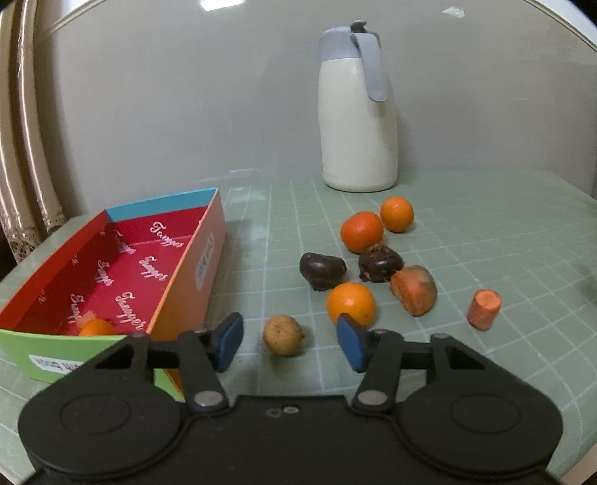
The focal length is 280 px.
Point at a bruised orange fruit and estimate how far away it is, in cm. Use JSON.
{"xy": [413, 289], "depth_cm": 17.1}
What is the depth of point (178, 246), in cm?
30.5
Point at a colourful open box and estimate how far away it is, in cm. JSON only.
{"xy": [175, 295], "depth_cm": 14.9}
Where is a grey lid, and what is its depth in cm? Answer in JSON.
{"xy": [339, 46], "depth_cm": 31.1}
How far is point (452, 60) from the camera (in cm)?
41.3
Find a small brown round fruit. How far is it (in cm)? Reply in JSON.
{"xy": [283, 335], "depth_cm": 15.5}
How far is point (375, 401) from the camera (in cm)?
5.8
